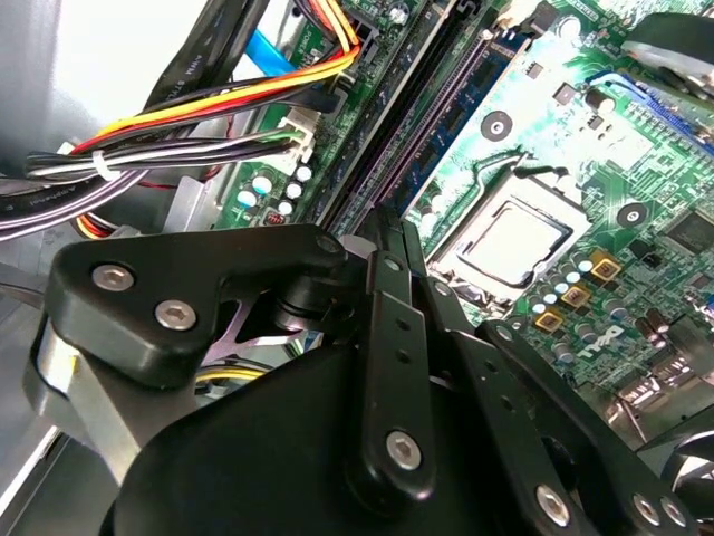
Depth difference? the surface at [322, 102] vs. the surface at [266, 399]. Report lengths in centimetres. Return JSON.
Answer:
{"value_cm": 6.7}
quick check: the surface at [358, 187] or the surface at [529, 446] closer to cam? Return JSON.
Answer:
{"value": "surface at [529, 446]"}
Which one is less deep in the scene, the surface at [135, 225] or the surface at [348, 493]? Return JSON.
Answer:
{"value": "surface at [348, 493]"}
Camera distance of the surface at [214, 217]? Report lengths in centimetres. Return JSON.
Answer:
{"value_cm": 21.1}
